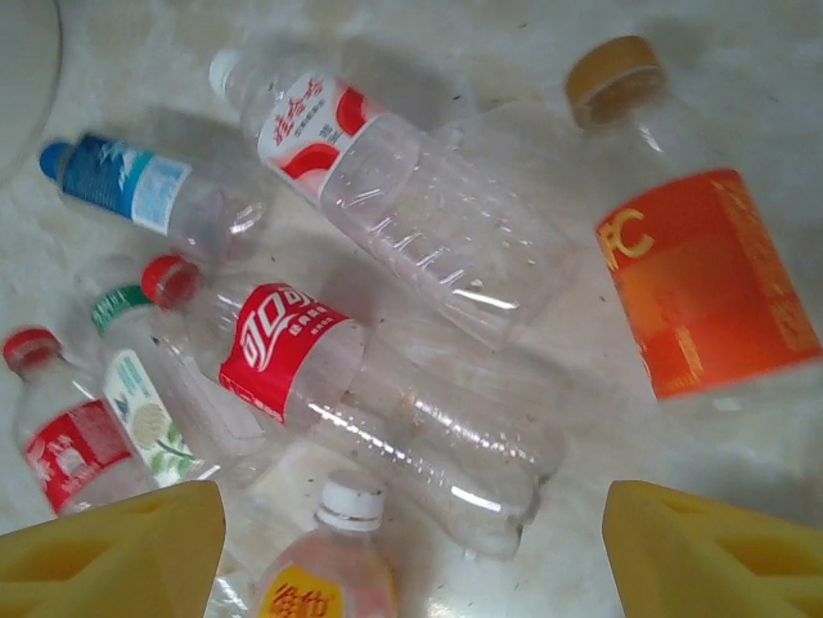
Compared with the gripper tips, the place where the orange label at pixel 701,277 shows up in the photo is higher.
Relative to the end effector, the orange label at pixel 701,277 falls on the right.
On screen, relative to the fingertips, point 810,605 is lower.
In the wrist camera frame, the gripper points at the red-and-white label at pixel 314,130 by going up.
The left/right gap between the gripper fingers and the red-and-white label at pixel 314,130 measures 5 cm to the left.
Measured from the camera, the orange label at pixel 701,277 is 18 cm away.
